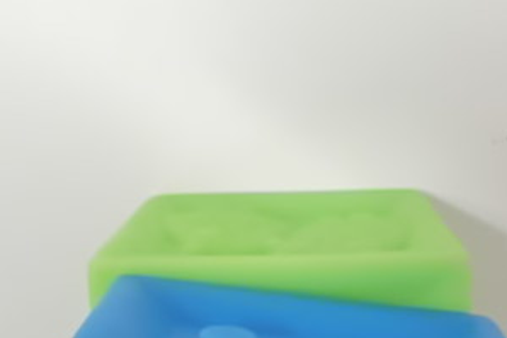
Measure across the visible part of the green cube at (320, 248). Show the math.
True size ≈ 5.3 cm
Opposite edges: (104, 245), (463, 250)
Apparent size = sqrt((463 - 104)^2 + (250 - 245)^2) = 359 px
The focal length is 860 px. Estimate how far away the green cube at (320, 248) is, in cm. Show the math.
Distance = focal length * true size / apparent size = 860 * 5.3 / 359 = 12.7 cm
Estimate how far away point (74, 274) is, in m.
0.172
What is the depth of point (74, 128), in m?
0.164
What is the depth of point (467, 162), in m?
0.166
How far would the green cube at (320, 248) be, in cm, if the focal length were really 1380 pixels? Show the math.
Distance = focal length * true size / apparent size = 1380 * 5.3 / 359 = 20.4 cm
